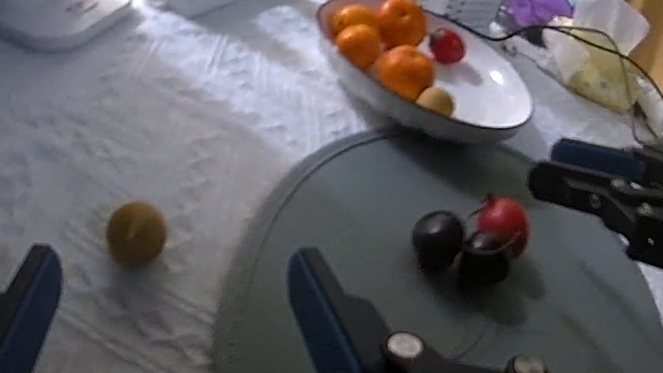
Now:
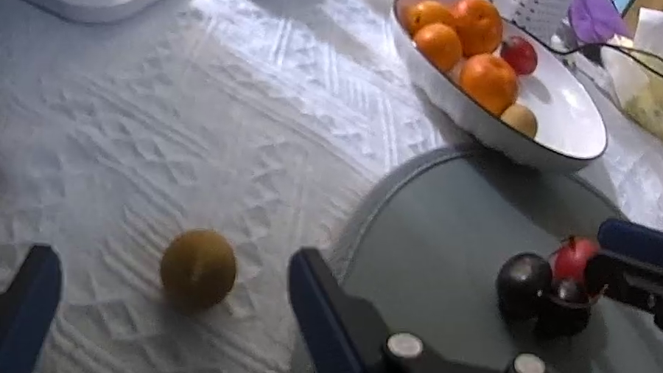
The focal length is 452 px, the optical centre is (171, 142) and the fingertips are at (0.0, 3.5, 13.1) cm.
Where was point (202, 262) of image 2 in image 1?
[136, 225]
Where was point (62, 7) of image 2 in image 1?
[27, 39]
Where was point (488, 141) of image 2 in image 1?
[406, 122]
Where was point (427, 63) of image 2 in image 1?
[345, 60]
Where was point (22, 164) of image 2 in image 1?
out of view
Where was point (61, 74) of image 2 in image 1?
[27, 94]
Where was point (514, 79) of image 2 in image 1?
[431, 66]
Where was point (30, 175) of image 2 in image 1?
[4, 173]
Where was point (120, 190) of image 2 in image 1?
[77, 181]
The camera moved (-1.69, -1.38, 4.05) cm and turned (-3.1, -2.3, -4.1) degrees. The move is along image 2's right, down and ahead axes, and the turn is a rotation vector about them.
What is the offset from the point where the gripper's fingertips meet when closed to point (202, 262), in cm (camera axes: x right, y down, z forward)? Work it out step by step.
In image 1: (136, 225)
Lens distortion: small
Corrected for the turn = (136, 225) rotated by (3.1, 2.3, 4.1) degrees = (150, 198)
Parallax in y = 198 - 262 = -64 px
Pixels from centre = 198 - 142 = 56 px
Depth = (focal length · move down - pixels from centre · move ahead) / parallax = (452 · (-1.38) - 56 · 4.05) / (-64) = (-623.76 - 226.8) / (-64) = -850.56 / (-64) = 13.3 cm
Right of the camera = (x - centre x) · depth / focal length = (202 - 171) · 13.3 / 452 = 0.9 cm
Down from the camera = (y - centre y) · depth / focal length = (262 - 142) · 13.3 / 452 = 3.5 cm
From the fingertips = (right, down, depth) - fingertips = (0.9, 3.5, 13.3) - (0.0, 3.5, 13.1) = (0.9, 0.0, 0.2) cm
Between the fingers? yes
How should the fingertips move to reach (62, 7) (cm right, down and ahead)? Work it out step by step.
In image 1: (27, 39)
Lens distortion: small
Corrected for the turn = (27, 39) rotated by (3.1, 2.3, 4.1) degrees = (53, 5)
Parallax in x = 53 - 62 = -9 px, too small to triangulate
Estimated depth ≈ 23.4 cm
Right of the camera ≈ -5.9 cm
Down from the camera ≈ -7.4 cm
From the fingertips = (right, down, depth) - fingertips = (-5.9, -7.4, 23.4) - (0.0, 3.5, 13.1) = (-5.9, -10.9, 10.3) cm
Between the fingers? no
